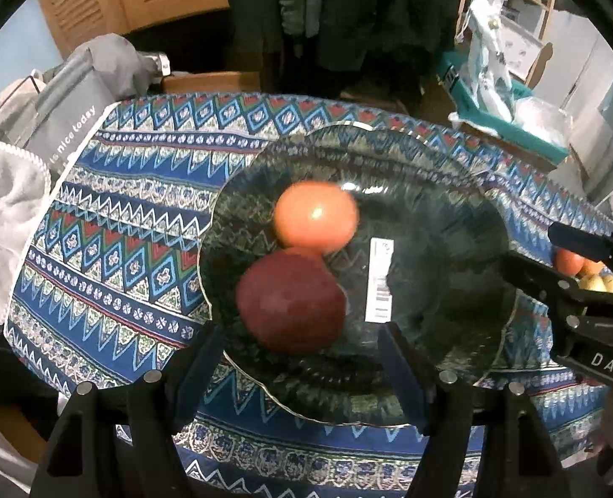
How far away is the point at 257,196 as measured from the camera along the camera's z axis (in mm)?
222

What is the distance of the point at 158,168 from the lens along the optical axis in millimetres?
253

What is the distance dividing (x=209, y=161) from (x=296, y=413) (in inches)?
10.05

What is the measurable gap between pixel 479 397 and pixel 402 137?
0.219m

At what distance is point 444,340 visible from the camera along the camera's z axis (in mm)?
177

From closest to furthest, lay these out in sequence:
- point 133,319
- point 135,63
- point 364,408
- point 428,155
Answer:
point 364,408 < point 133,319 < point 428,155 < point 135,63

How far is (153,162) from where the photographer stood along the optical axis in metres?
0.256

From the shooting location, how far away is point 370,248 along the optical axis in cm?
22.2

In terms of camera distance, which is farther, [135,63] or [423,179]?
[135,63]

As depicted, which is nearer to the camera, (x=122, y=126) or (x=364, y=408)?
(x=364, y=408)

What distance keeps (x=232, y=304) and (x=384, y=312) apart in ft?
0.390

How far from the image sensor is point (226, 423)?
0.495 feet

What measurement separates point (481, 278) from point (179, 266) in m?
0.264

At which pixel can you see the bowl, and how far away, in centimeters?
(449,174), 20.5 centimeters

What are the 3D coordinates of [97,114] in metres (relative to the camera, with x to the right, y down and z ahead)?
(-0.343, -0.228, 0.278)

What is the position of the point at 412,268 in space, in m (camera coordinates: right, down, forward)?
(0.093, 0.017, 0.214)

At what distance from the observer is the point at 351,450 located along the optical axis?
0.473 feet

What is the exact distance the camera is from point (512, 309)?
5.50 inches
